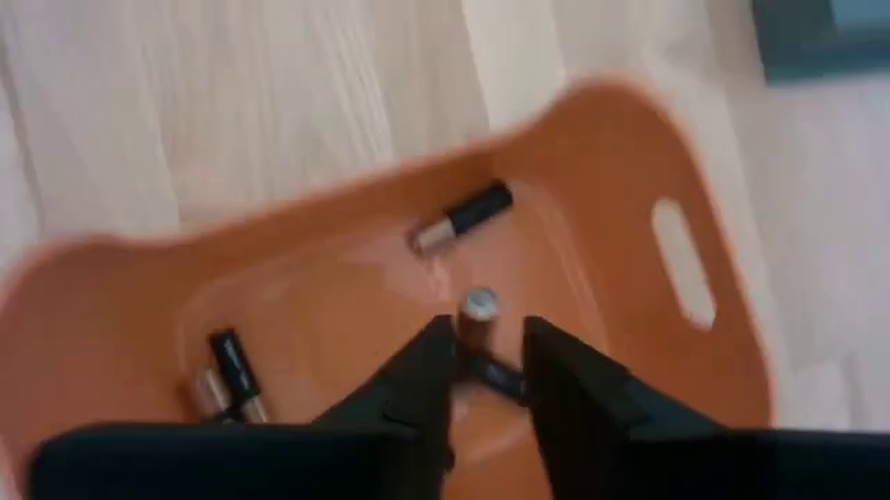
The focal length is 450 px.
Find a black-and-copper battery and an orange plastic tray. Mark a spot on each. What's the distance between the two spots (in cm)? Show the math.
Black-and-copper battery: at (490, 202), depth ≈ 20.4 cm
Orange plastic tray: at (308, 275), depth ≈ 19.2 cm
Offset across the image ≈ 8.5 cm
Depth offset = 20.4 - 19.2 = 1.2 cm
Total distance = √(offset across the image² + depth offset²) = √(8.5² + 1.2²) = 8.6 cm
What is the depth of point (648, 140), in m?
0.153
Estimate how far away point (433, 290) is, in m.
0.203
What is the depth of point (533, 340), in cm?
9.3
